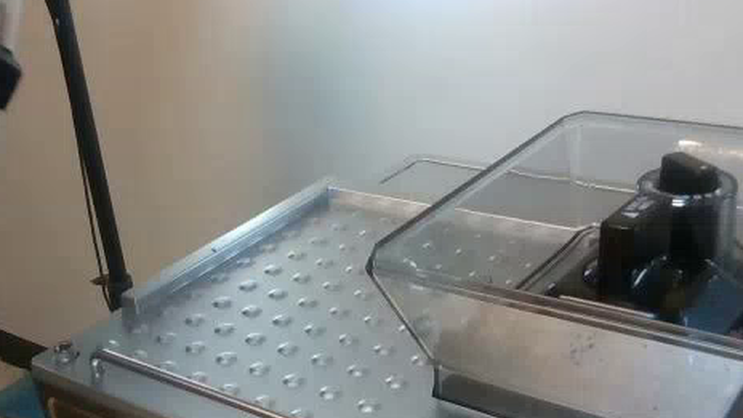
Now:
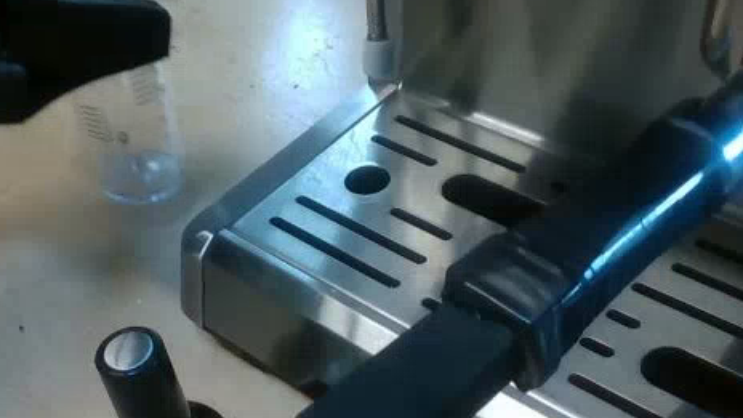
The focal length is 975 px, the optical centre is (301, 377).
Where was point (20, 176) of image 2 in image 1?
out of view
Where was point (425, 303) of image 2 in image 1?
out of view
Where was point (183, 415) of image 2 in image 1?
out of view
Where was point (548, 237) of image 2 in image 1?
out of view
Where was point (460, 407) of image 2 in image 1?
out of view
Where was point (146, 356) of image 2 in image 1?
out of view
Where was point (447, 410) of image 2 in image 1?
out of view
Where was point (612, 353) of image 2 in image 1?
out of view
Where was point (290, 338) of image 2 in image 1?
out of view
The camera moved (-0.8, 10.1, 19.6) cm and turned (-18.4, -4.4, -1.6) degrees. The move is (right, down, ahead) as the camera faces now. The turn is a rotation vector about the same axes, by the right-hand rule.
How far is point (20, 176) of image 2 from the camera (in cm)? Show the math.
Match in image 1: out of view, so can't triangulate
Depth ≈ 53.5 cm
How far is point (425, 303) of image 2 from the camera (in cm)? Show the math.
Match in image 1: out of view, so can't triangulate
Depth ≈ 35.7 cm
